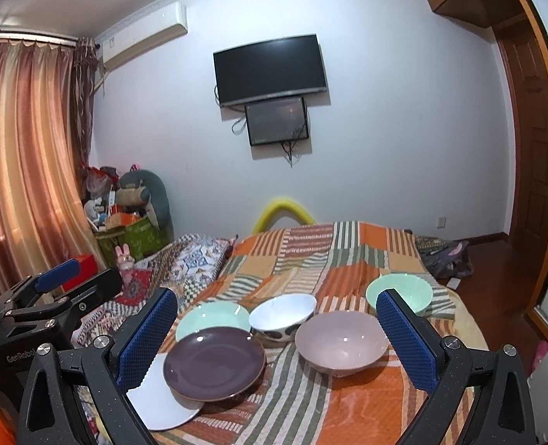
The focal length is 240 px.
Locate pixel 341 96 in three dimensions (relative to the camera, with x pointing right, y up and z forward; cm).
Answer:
(45.2, 85.1, 140.6)

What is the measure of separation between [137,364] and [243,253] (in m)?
0.884

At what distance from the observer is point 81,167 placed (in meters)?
1.536

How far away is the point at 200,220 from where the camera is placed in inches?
71.72

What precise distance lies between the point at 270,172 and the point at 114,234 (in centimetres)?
120.0

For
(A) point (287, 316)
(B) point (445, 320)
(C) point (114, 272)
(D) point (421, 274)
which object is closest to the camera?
(C) point (114, 272)

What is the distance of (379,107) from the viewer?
1393 mm

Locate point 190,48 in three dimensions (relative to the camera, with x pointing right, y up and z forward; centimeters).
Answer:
(-64.1, 133.3, 139.9)

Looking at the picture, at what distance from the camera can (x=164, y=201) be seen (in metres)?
1.689

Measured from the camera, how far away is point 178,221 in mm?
1848

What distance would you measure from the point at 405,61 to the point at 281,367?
6.257 ft

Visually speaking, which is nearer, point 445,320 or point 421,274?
point 445,320

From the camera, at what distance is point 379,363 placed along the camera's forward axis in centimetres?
31.4

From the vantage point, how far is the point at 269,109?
1.433m

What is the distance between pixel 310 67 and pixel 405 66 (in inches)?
28.12

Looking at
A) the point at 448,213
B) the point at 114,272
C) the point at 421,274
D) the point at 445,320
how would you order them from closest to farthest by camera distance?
the point at 114,272 → the point at 445,320 → the point at 421,274 → the point at 448,213

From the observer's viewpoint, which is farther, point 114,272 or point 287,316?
point 287,316

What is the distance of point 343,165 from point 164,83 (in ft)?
4.957

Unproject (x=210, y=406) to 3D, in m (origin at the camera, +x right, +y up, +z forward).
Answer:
(-0.106, -0.305, 0.301)

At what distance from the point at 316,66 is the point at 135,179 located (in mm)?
1568

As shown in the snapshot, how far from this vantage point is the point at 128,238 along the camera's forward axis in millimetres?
1432

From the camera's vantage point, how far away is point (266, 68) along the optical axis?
1343mm
